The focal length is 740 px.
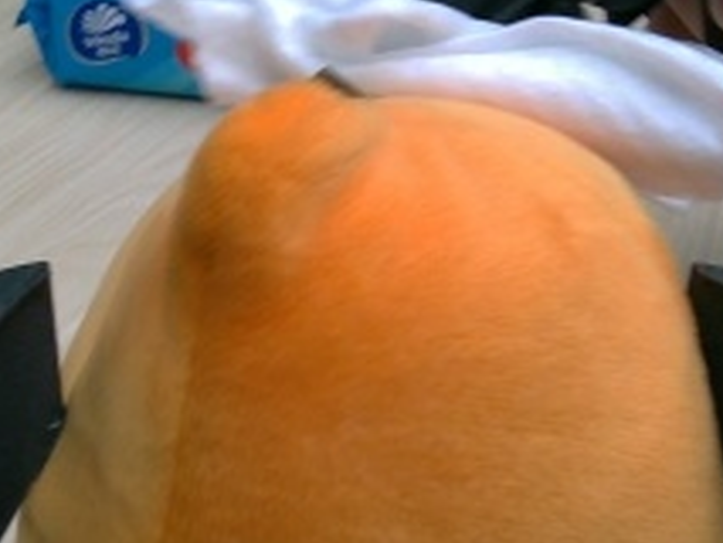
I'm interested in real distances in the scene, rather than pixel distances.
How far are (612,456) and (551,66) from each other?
0.060 m

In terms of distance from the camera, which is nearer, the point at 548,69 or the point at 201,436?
the point at 201,436

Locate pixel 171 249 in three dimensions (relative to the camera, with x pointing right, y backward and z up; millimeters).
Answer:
(-21, -79, 2)

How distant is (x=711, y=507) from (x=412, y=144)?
0.052 meters

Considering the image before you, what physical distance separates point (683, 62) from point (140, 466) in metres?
0.091

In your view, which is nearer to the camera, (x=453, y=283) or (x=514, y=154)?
(x=453, y=283)

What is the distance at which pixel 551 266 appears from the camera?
7.9 cm

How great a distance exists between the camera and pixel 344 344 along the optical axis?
0.074 meters

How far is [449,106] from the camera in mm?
106

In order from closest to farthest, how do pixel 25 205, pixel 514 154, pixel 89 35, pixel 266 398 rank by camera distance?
pixel 266 398
pixel 514 154
pixel 25 205
pixel 89 35

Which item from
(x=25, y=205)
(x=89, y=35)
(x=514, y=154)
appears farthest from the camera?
(x=89, y=35)

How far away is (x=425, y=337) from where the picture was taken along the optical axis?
7.4 cm

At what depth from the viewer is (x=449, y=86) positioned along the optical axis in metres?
0.111

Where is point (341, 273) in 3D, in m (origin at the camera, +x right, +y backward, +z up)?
(-0.002, -0.075, 0.000)

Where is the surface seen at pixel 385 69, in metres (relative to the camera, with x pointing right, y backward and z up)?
(0.003, -0.113, 0.031)

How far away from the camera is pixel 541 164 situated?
0.290 feet

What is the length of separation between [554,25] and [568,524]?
72mm

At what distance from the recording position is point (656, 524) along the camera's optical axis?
0.074m

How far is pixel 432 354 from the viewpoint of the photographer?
0.241 ft

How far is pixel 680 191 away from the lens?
0.117 meters

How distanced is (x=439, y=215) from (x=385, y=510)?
0.030 metres

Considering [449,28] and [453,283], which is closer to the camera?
[453,283]

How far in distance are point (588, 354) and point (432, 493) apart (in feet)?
0.070
